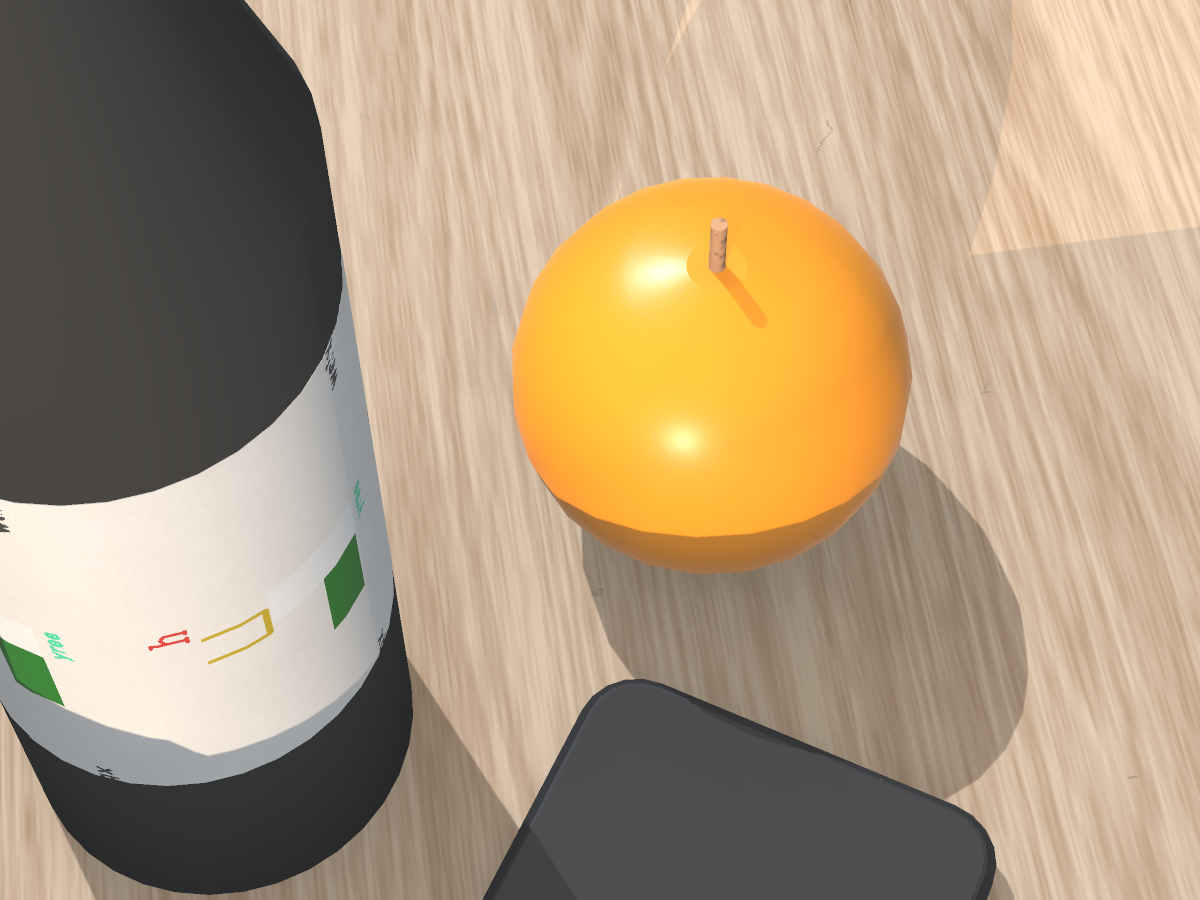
Measured from the camera, the spot at pixel (830, 421) is 355 millimetres away.
In this image, the depth of the spot at pixel (474, 35) is roughly 459 millimetres.
The estimated depth of the spot at pixel (800, 332) from the camera is 354 millimetres.
